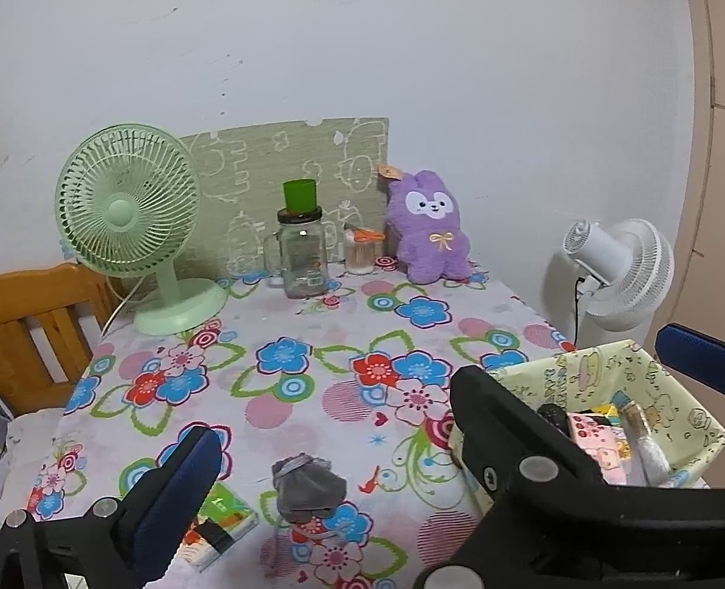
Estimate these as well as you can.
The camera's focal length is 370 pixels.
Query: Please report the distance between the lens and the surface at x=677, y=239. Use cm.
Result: Estimated at 93.0 cm.
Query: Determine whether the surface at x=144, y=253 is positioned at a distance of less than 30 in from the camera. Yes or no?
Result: yes
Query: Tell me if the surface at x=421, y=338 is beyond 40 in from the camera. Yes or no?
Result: no
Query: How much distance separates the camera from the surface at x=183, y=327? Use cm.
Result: Close to 52.9 cm.
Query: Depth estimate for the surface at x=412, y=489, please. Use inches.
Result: The camera is 11.2 in from the surface at x=412, y=489.
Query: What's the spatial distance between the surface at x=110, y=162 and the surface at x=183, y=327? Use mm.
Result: Roughly 277 mm.
